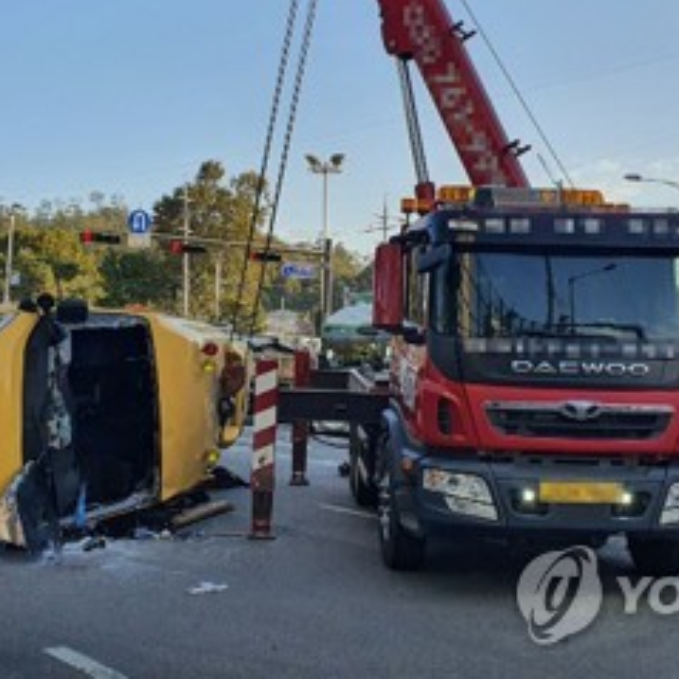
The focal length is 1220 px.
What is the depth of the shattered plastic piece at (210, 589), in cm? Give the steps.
Opposite edges: (187, 590), (228, 586)
Physical span ≈ 28.4 cm
Apparent span = √((228 − 187)² + (590 − 586)²) = 41 px
Depth = focal length × physical span ÷ apparent span = 1220 × 28.4 ÷ 41 = 845.1 cm
